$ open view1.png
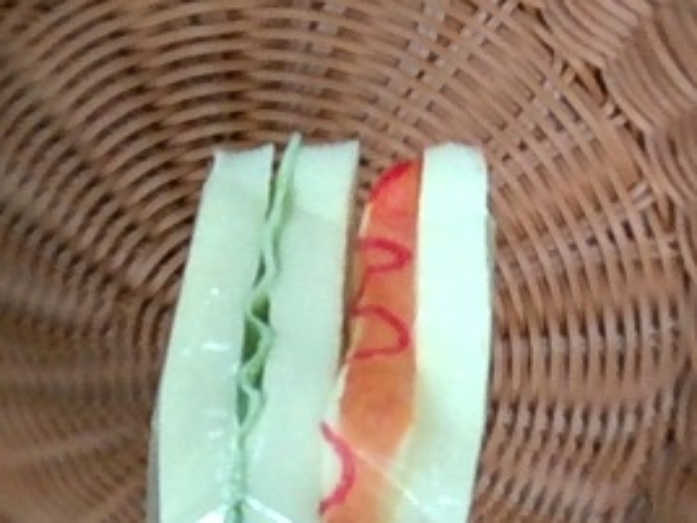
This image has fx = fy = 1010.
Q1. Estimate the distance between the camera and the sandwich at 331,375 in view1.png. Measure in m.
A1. 0.165 meters

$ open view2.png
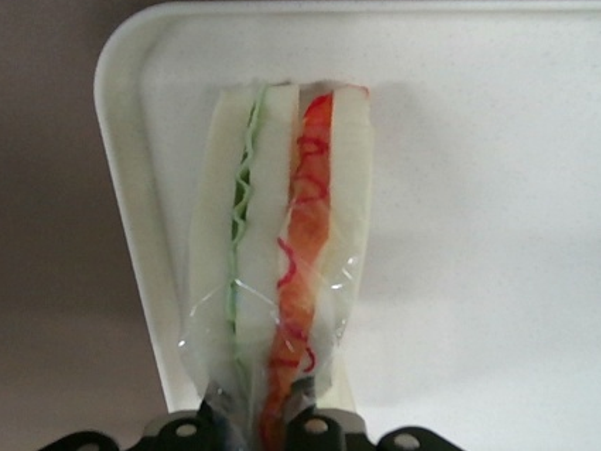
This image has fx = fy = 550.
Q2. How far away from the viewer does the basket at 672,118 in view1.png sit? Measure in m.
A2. 0.230 meters

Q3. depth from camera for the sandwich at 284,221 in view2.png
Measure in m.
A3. 0.150 meters

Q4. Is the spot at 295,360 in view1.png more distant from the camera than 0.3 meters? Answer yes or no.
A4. no

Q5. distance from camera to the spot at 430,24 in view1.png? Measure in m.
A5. 0.245 meters

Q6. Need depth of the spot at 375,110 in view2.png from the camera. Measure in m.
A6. 0.191 meters

